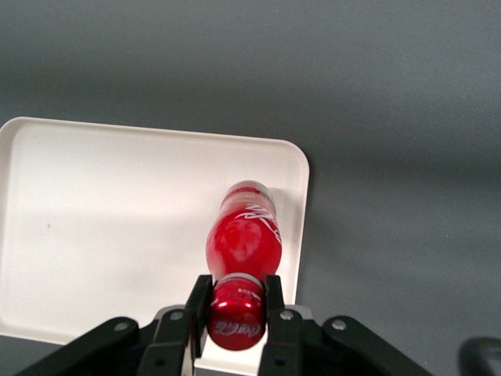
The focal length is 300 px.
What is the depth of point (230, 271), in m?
0.151
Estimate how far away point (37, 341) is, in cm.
36.8
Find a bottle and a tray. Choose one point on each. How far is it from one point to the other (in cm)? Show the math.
Bottle: at (244, 242), depth: about 16.1 cm
Tray: at (110, 207), depth: about 35.9 cm
Offset in the image plane: about 16.7 cm
Depth offset = 35.9 - 16.1 = 19.8 cm
Straight-line distance = sqrt(offset in the image plane^2 + depth offset^2) = sqrt(16.7^2 + 19.8^2) = 25.9 cm
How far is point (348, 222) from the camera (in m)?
0.339
